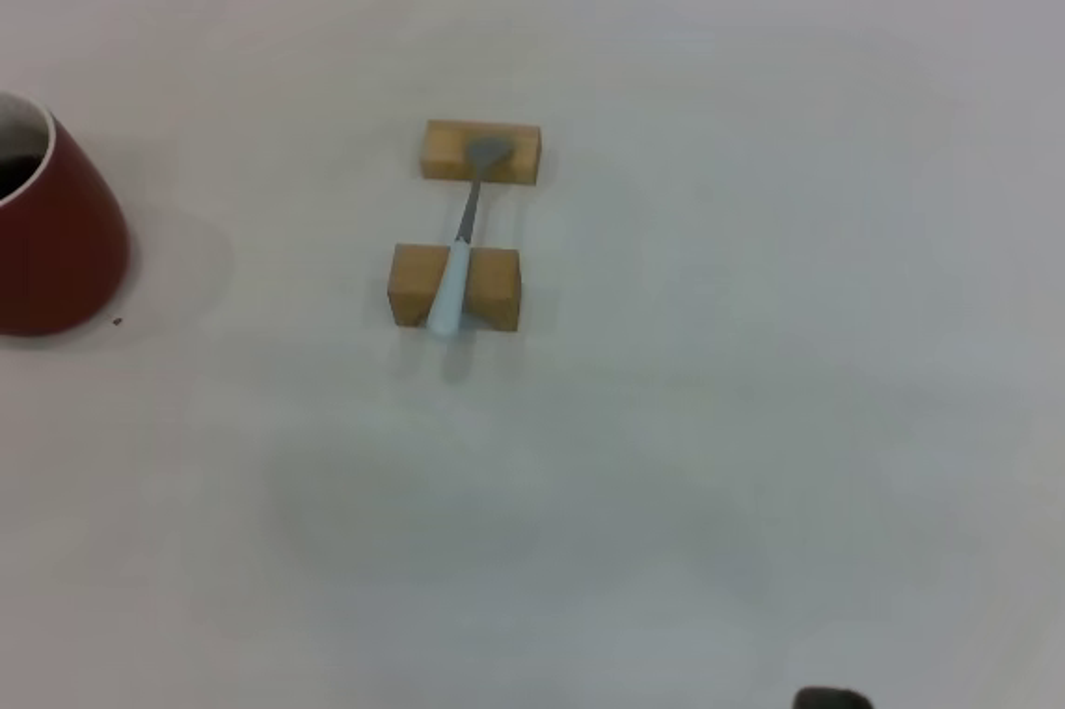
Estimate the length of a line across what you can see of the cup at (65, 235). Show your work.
True size: about 9.7 cm
Opposite edges: (65, 129), (65, 330)
Size in the image = 330 - 129 = 201 px
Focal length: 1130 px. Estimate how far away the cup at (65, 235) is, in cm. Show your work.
Depth = focal length * true size / size in the image = 1130 * 9.7 / 201 = 54.5 cm
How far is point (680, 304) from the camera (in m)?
0.574
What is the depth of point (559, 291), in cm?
57.8
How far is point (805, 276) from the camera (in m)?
0.583
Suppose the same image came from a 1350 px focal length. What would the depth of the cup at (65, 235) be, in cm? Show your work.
Depth = focal length * true size / size in the image = 1350 * 9.7 / 201 = 65.1 cm
